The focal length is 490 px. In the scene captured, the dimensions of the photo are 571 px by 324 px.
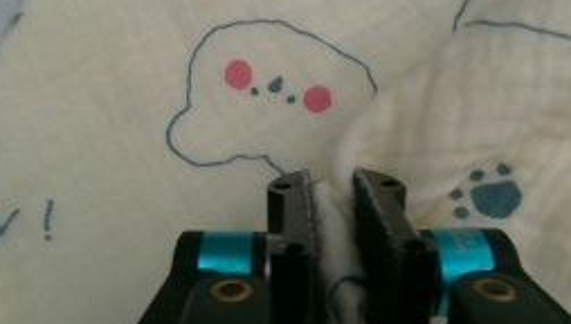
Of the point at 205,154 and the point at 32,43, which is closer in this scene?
the point at 205,154

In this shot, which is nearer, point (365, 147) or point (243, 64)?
point (365, 147)

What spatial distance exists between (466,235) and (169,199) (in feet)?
0.19

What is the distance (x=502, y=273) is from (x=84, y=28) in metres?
0.12

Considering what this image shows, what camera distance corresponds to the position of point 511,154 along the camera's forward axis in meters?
0.11

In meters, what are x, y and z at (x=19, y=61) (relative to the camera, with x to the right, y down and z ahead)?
(-0.070, -0.026, 0.128)

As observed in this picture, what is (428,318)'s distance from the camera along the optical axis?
0.246 ft

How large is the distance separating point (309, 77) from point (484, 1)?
64 mm

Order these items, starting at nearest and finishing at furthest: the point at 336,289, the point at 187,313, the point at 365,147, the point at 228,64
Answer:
the point at 187,313
the point at 336,289
the point at 365,147
the point at 228,64

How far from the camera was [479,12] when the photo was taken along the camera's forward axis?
139 millimetres

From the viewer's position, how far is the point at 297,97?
12.3 cm

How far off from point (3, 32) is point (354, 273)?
125 millimetres

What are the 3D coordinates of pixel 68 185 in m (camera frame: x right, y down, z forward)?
(-0.046, 0.005, 0.103)

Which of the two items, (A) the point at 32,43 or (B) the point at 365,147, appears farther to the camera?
(A) the point at 32,43

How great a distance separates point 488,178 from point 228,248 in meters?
0.06

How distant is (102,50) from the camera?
131 millimetres

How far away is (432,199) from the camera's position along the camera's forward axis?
10.3cm

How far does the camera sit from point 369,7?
0.498ft

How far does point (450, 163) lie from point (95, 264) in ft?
0.25

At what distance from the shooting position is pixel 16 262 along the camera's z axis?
9.4 centimetres

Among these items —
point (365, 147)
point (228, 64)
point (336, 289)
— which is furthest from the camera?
point (228, 64)

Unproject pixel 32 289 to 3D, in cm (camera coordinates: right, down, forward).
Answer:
(-4.8, 2.4, 9.1)

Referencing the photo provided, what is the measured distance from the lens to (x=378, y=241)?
0.08 m
